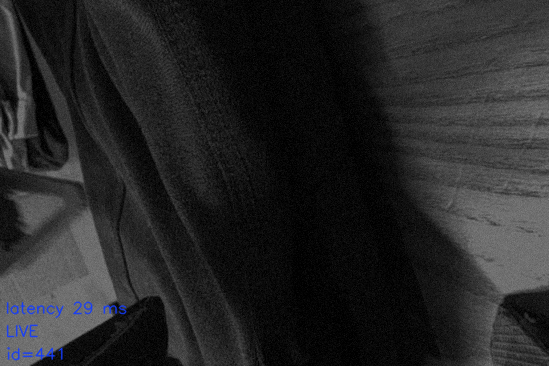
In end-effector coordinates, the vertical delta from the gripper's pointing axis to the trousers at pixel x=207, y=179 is 28 mm up.
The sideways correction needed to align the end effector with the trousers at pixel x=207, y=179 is 30 mm left.
